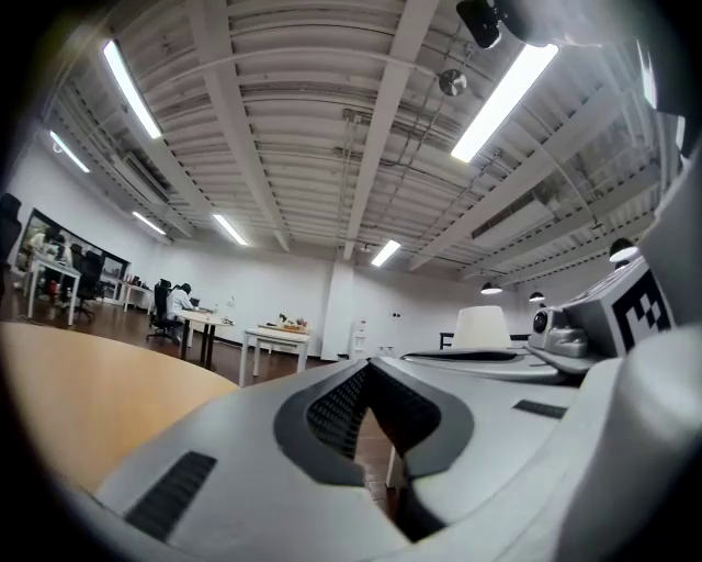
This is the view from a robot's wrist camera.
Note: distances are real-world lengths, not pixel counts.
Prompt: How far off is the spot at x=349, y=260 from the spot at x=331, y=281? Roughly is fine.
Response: The distance of the spot at x=331, y=281 from the spot at x=349, y=260 is about 0.69 m.

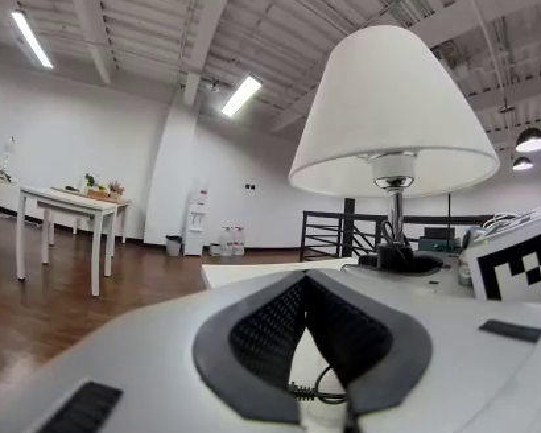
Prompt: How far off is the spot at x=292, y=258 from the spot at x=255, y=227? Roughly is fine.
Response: The distance of the spot at x=255, y=227 from the spot at x=292, y=258 is about 0.93 m.

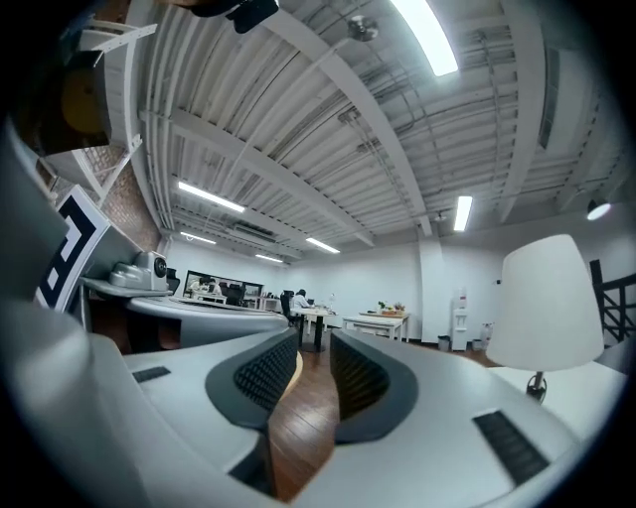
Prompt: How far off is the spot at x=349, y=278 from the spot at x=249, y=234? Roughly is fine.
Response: The distance of the spot at x=249, y=234 from the spot at x=349, y=278 is about 3.18 m.

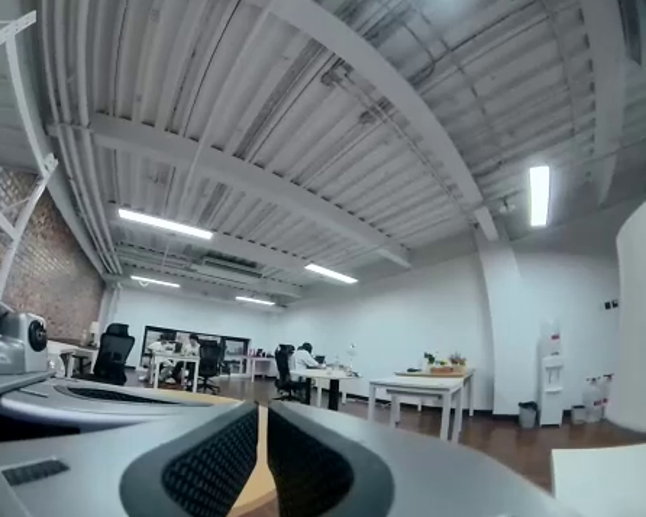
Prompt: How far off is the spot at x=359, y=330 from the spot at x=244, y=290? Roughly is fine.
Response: The distance of the spot at x=244, y=290 from the spot at x=359, y=330 is about 2.78 m.

